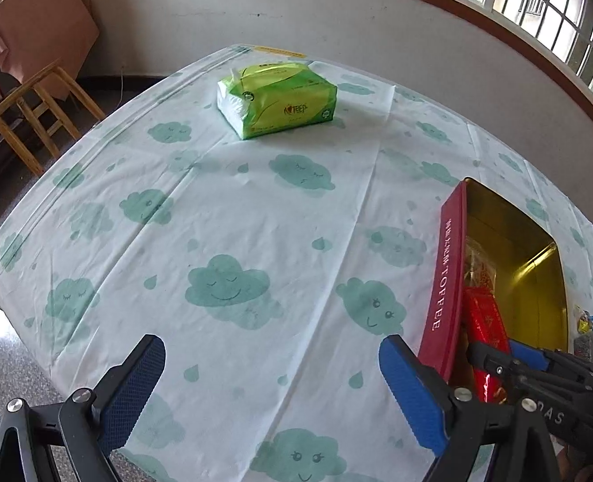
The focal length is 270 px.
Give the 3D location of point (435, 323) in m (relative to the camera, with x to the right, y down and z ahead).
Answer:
(0.112, 0.063, 0.190)

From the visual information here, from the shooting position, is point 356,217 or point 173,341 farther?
point 356,217

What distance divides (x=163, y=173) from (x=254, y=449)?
0.906ft

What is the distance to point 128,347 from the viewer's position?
0.169 m

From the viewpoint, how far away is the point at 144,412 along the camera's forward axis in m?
0.145

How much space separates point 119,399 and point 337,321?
0.550 feet

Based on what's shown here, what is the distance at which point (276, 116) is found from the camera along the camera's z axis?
0.977 feet

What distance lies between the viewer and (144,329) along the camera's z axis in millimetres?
179

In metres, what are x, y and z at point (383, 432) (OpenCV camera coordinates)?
(0.069, 0.139, 0.159)

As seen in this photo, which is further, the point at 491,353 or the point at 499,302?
the point at 499,302

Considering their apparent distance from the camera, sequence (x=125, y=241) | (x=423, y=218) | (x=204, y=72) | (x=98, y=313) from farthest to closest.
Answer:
1. (x=204, y=72)
2. (x=423, y=218)
3. (x=125, y=241)
4. (x=98, y=313)

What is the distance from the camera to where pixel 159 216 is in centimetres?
23.7

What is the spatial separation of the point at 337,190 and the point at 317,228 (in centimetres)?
5.5

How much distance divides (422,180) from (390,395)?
24.9 cm

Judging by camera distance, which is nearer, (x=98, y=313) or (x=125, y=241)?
(x=98, y=313)

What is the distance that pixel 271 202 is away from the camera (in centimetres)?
25.9

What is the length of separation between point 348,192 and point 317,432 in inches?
8.80

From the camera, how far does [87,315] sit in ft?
0.573

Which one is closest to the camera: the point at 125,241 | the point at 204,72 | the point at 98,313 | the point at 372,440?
the point at 372,440

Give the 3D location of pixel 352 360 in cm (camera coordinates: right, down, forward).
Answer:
(4.3, 8.9, 18.8)

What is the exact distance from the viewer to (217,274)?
213 mm

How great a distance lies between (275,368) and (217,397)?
47 millimetres

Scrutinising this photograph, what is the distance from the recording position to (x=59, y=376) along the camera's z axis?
0.140m
